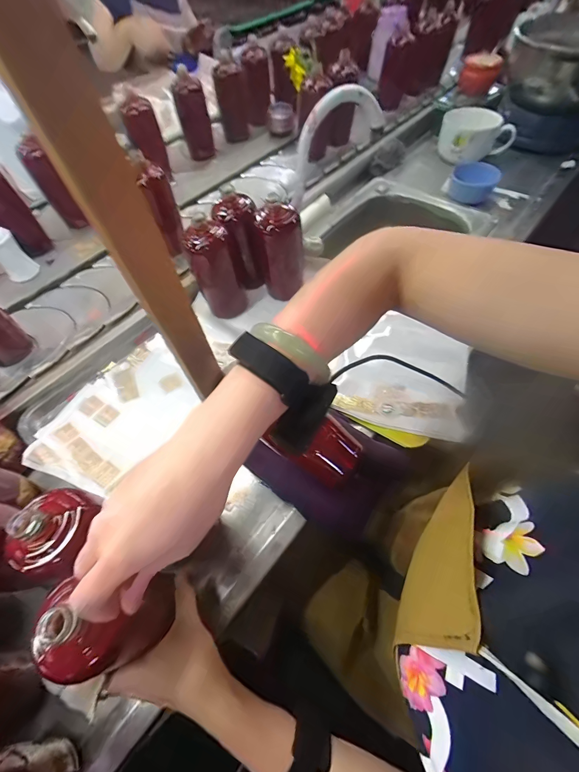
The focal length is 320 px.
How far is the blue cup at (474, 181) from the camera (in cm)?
81.9
